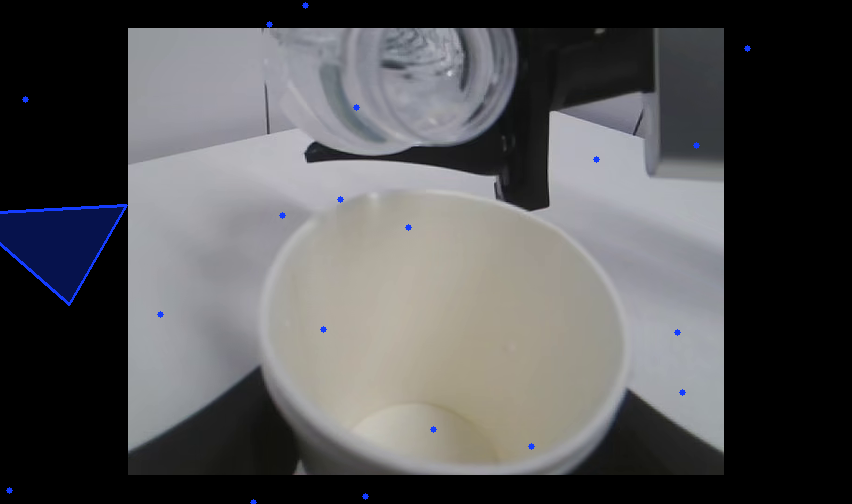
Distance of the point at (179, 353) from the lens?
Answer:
20.0 centimetres.
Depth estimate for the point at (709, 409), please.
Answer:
21.4 centimetres.
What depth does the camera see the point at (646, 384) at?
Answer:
22.2 centimetres.
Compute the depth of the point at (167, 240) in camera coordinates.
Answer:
26.9 centimetres.
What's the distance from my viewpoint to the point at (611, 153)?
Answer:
53.8 centimetres.
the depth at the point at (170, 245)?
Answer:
26.6 centimetres.
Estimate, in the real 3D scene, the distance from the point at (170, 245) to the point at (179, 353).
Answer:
8.9 centimetres.
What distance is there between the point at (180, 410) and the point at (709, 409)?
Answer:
22.9 centimetres.
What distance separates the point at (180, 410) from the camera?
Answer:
17.7 centimetres.
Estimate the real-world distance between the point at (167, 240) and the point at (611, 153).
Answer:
46.6 centimetres.
